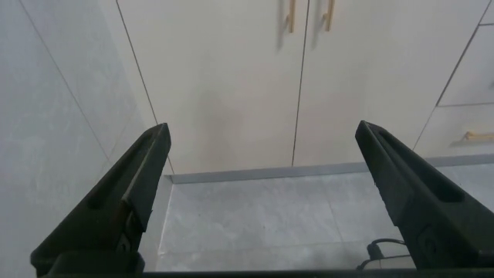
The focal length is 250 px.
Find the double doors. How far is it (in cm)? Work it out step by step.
Pixel: (231, 77)
Endpoints: (146, 86), (443, 86)
Size in the image = 443 − 146 = 297 px
True size ≈ 83.0 cm
Distance from the camera = focal length × true size / size in the image = 250 × 83.0 / 297 = 69.9 cm
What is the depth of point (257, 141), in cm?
79.8
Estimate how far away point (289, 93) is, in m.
0.697
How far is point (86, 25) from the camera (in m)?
0.484
